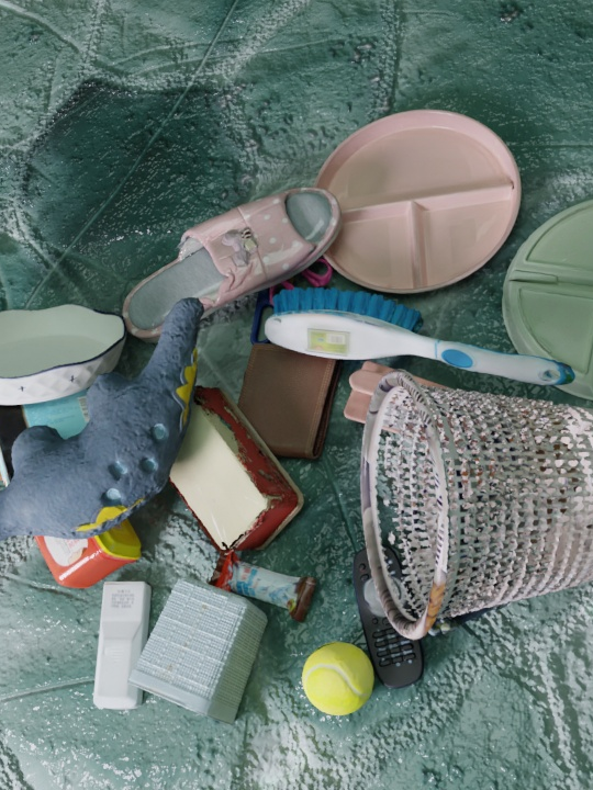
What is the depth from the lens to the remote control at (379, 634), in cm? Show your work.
Edges: (358, 552), (408, 685)
Actual size across the view ≈ 13.5 cm
Apparent size = √((408 − 358)² + (685 − 552)²) = 142 px
Focal length ≈ 1010 px
Distance = focal length × actual size / apparent size = 1010 × 13.5 / 142 = 96.0 cm
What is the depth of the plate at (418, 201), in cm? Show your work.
Edges: (315, 182), (521, 182)
Actual size across the view ≈ 22.5 cm
Apparent size = 521 − 315 = 206 px
Distance = focal length × actual size / apparent size = 1010 × 22.5 / 206 = 110.3 cm
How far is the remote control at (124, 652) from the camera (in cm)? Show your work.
Edges: (128, 581), (116, 709)
Actual size across the view ≈ 12.9 cm
Apparent size = √((128 − 116)² + (709 − 581)²) = 129 px
Distance = focal length × actual size / apparent size = 1010 × 12.9 / 129 = 101.0 cm
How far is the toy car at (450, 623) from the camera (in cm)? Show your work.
Edges: (427, 606), (497, 606)
Actual size across the view ≈ 6.5 cm
Apparent size = 497 − 427 = 70 px
Distance = focal length × actual size / apparent size = 1010 × 6.5 / 70 = 93.8 cm
